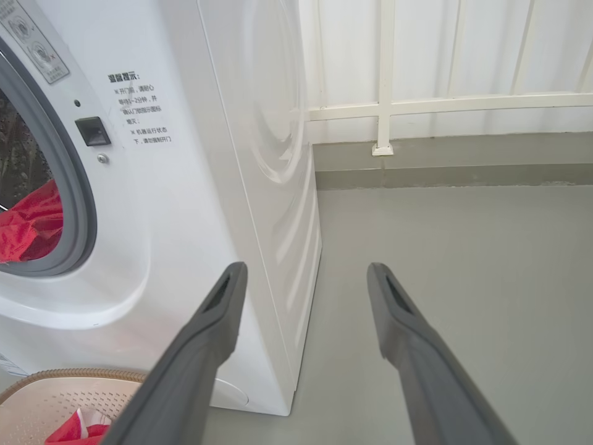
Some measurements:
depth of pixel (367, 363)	55.6 centimetres
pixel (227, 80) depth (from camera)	26.8 centimetres
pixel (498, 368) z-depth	51.3 centimetres
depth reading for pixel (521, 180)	101.2 centimetres
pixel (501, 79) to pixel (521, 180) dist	35.5 centimetres
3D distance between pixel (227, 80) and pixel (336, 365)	50.9 centimetres
